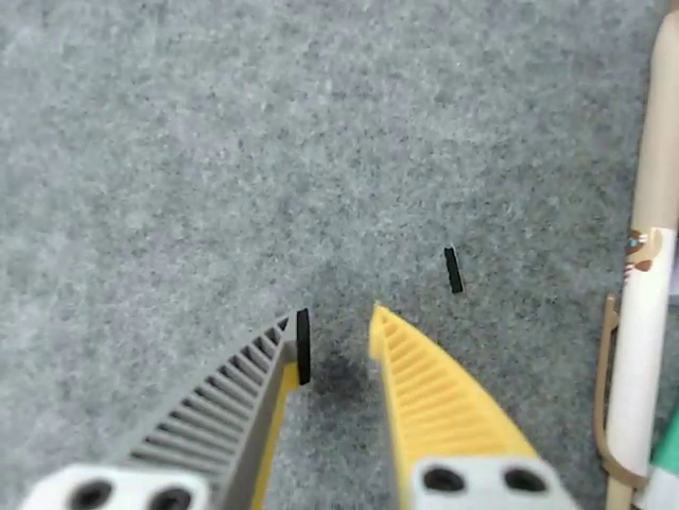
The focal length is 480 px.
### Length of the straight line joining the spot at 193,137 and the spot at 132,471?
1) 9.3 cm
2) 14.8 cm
1

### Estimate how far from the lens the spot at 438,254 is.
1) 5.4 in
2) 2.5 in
1

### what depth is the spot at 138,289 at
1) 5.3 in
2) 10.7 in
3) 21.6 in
1

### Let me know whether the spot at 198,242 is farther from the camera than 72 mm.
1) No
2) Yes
2

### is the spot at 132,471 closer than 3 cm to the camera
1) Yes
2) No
2

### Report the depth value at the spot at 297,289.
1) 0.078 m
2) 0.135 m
2

